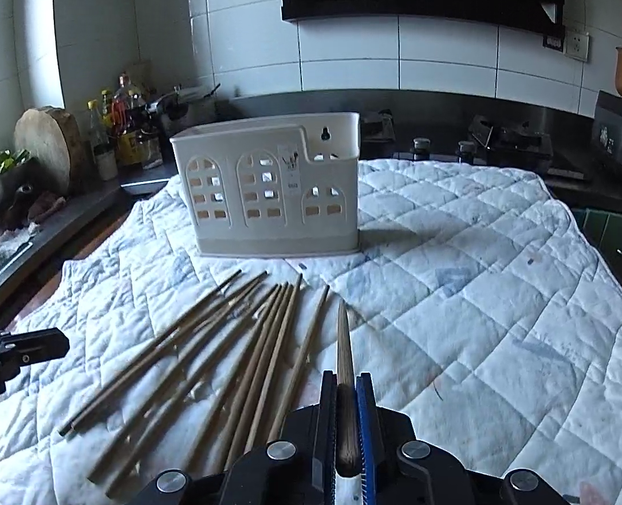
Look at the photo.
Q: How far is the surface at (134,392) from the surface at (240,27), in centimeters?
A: The distance from the surface at (134,392) to the surface at (240,27) is 121.2 cm.
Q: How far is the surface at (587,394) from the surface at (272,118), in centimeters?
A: The distance from the surface at (587,394) to the surface at (272,118) is 39.5 cm.
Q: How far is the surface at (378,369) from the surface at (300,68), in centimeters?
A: The distance from the surface at (378,369) to the surface at (300,68) is 111.5 cm.
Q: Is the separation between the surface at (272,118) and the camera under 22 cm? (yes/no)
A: no
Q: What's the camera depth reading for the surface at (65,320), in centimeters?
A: Judging by eye, the surface at (65,320) is 33.1 cm from the camera.
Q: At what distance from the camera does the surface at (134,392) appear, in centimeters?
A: Along the camera's viewing axis, the surface at (134,392) is 23.9 cm out.
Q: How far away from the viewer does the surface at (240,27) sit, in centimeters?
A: The surface at (240,27) appears at a camera distance of 104.2 cm.
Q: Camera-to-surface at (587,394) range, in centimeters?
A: The surface at (587,394) lies at roughly 18.7 cm from the camera.
